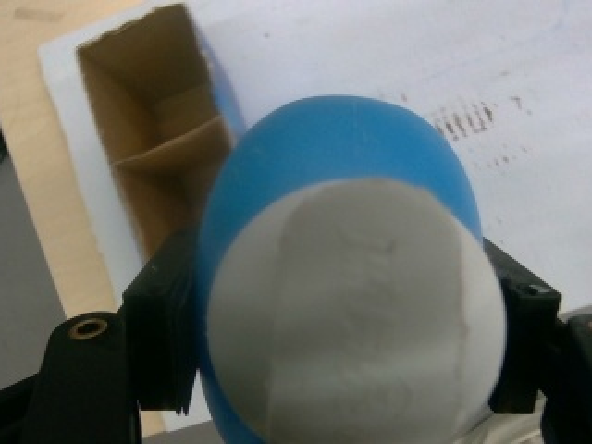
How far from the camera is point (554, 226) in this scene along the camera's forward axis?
0.46 metres

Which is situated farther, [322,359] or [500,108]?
[500,108]

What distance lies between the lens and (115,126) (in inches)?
13.51

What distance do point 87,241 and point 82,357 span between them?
501mm

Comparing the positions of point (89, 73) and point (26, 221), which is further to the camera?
point (26, 221)

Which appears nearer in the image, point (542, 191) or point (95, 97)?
point (95, 97)

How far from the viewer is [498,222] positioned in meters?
0.46

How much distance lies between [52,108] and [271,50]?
0.950 ft

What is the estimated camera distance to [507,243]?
45.8 centimetres

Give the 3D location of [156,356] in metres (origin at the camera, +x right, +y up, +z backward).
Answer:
(-0.025, -0.024, -0.072)

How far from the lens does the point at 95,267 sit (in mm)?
505

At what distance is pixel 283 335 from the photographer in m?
0.06

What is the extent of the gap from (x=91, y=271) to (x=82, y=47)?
0.966 ft

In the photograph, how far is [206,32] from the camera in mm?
470

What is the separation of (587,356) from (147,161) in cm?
32.6

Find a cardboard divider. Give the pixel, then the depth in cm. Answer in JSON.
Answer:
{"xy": [169, 152], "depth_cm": 33.4}

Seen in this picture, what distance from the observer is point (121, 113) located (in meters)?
0.36

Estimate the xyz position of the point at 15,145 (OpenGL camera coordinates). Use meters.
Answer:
(-0.369, 0.101, -0.512)
